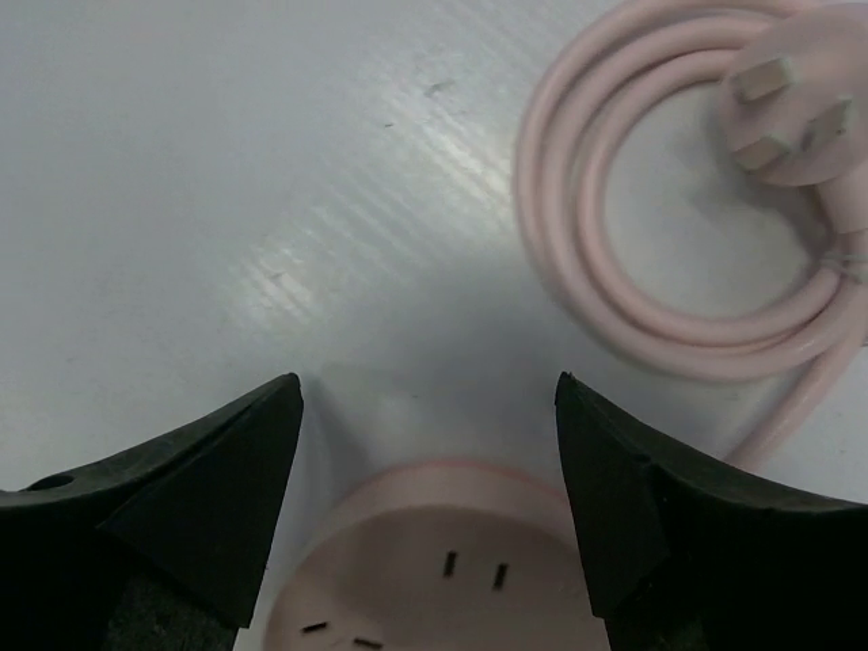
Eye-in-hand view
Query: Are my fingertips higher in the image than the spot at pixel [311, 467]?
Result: Yes.
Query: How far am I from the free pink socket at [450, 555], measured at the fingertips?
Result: The free pink socket at [450, 555] is 44 mm away.
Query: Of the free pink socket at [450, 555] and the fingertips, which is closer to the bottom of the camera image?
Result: The free pink socket at [450, 555] is closer to the bottom edge than the fingertips.
